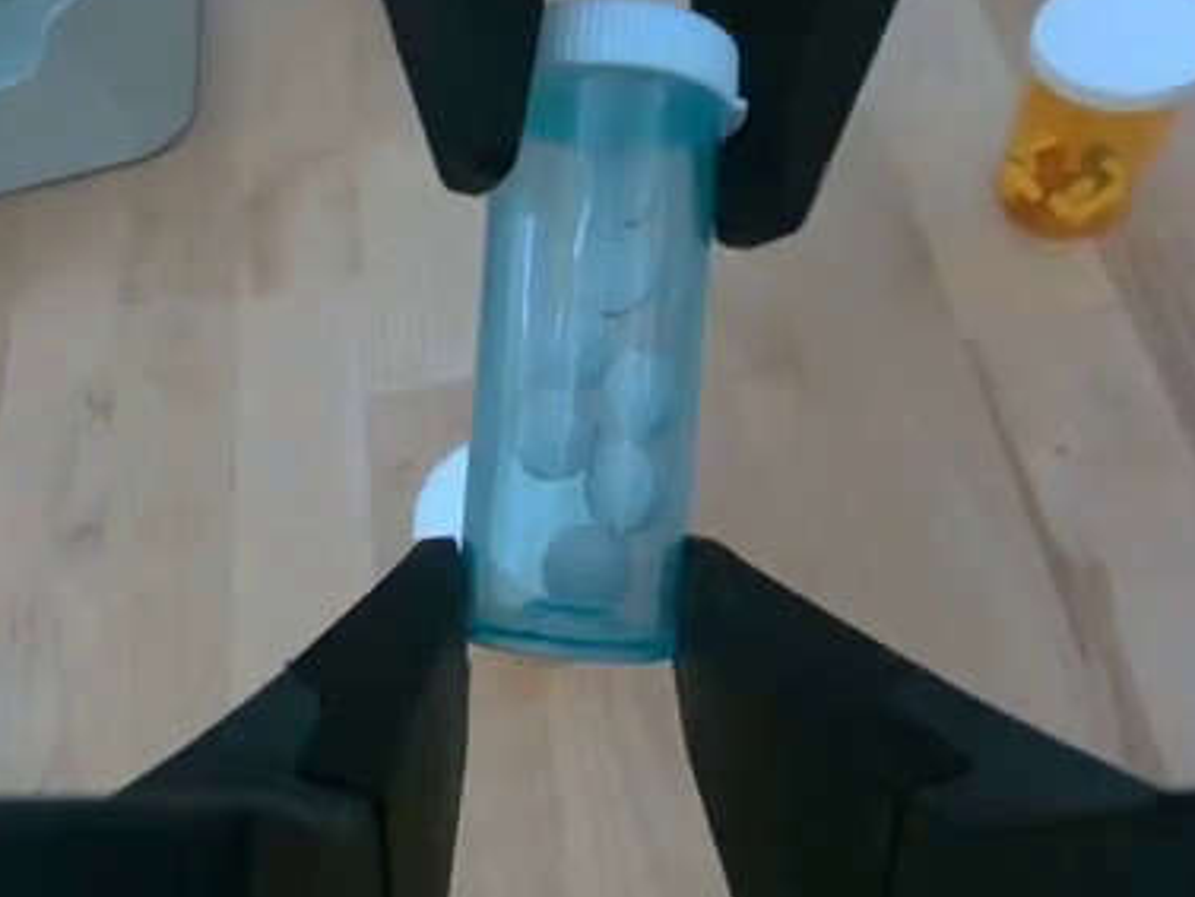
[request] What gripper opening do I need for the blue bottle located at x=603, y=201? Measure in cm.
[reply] 2.1 cm
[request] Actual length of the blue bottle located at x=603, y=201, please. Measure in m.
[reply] 0.061 m
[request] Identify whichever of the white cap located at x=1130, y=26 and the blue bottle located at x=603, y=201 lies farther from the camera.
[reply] The white cap
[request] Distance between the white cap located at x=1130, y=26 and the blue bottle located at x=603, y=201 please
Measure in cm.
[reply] 25.2 cm
